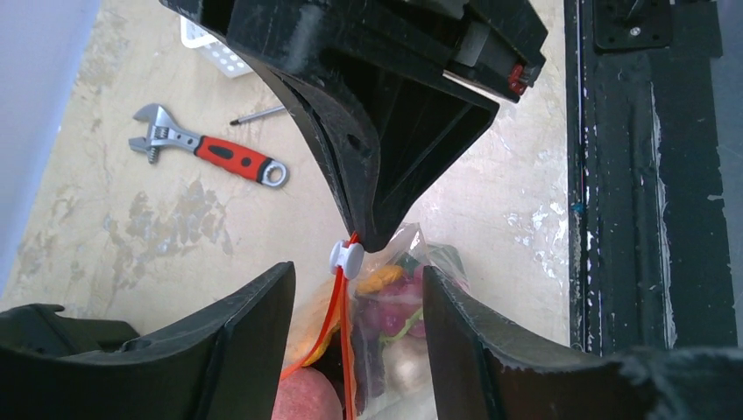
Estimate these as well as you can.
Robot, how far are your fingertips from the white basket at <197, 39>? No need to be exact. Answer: 41 centimetres.
